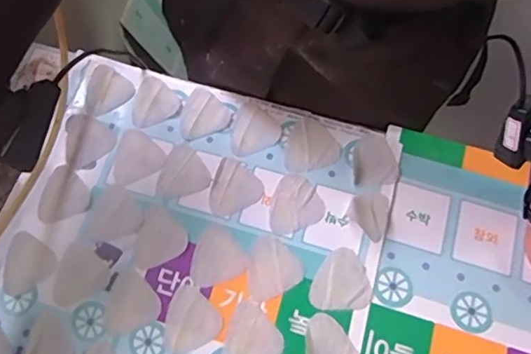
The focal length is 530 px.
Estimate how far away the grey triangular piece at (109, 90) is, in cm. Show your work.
Endpoints: (103, 63), (103, 114)
Real size: about 6.0 cm
Size in the image = 114 - 63 = 51 px
Distance = focal length * real size / size in the image = 530 * 6.0 / 51 = 62.4 cm
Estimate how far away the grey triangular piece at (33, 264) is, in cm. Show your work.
Endpoints: (23, 232), (23, 293)
Real size: about 6.4 cm
Size in the image = 293 - 232 = 61 px
Distance = focal length * real size / size in the image = 530 * 6.4 / 61 = 55.6 cm
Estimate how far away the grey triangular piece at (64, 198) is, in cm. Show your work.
Endpoints: (63, 165), (63, 220)
Real size: about 5.9 cm
Size in the image = 220 - 165 = 55 px
Distance = focal length * real size / size in the image = 530 * 5.9 / 55 = 56.9 cm
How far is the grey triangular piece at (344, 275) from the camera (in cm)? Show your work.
Endpoints: (341, 248), (341, 311)
Real size: about 6.4 cm
Size in the image = 311 - 248 = 63 px
Distance = focal length * real size / size in the image = 530 * 6.4 / 63 = 53.8 cm
